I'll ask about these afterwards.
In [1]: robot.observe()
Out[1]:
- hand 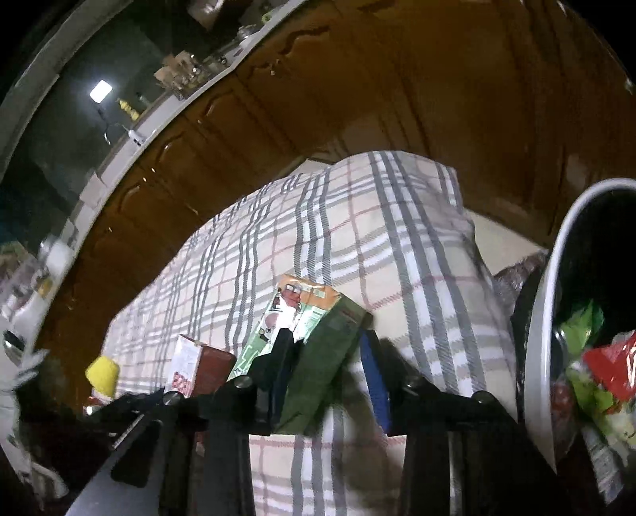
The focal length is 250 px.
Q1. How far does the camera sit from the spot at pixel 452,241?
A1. The distance between the lens and the spot at pixel 452,241 is 5.4 in.

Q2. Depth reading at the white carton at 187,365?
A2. Relative to the camera, the white carton at 187,365 sits at a depth of 6.5 in.

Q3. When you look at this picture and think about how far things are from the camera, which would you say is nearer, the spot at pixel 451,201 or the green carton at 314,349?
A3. Of the spot at pixel 451,201 and the green carton at 314,349, the lower depth value goes to the green carton at 314,349.

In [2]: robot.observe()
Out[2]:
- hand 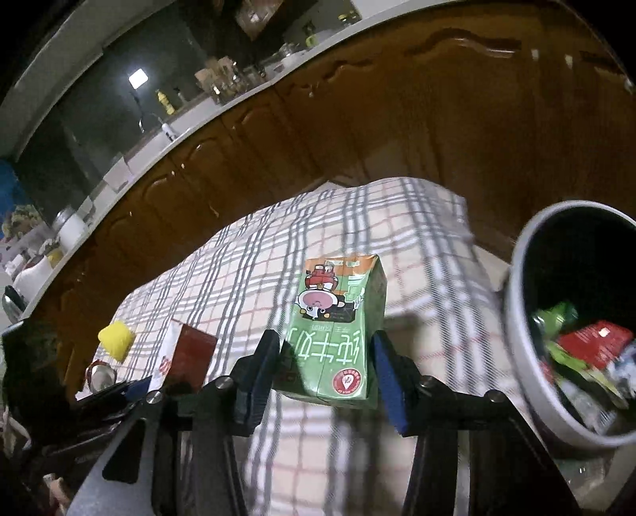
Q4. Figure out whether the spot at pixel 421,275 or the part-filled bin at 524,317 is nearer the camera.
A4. The part-filled bin at 524,317 and the spot at pixel 421,275 differ in depth, and the closer of them is the part-filled bin at 524,317.

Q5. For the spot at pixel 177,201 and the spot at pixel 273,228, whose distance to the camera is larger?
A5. Depth comparison of the spot at pixel 177,201 and the spot at pixel 273,228: the farther is the spot at pixel 177,201.

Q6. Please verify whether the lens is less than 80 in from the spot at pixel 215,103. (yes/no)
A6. yes

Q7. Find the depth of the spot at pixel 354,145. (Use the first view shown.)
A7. The spot at pixel 354,145 lies at roughly 34.8 in from the camera.

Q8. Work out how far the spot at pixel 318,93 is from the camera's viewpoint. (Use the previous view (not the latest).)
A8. From where the picture was taken, the spot at pixel 318,93 is about 28.1 in away.

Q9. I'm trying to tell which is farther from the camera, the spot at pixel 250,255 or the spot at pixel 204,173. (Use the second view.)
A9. Of the spot at pixel 250,255 and the spot at pixel 204,173, the one farther from the camera is the spot at pixel 204,173.

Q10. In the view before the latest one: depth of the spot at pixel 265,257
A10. The depth of the spot at pixel 265,257 is 8.7 in.

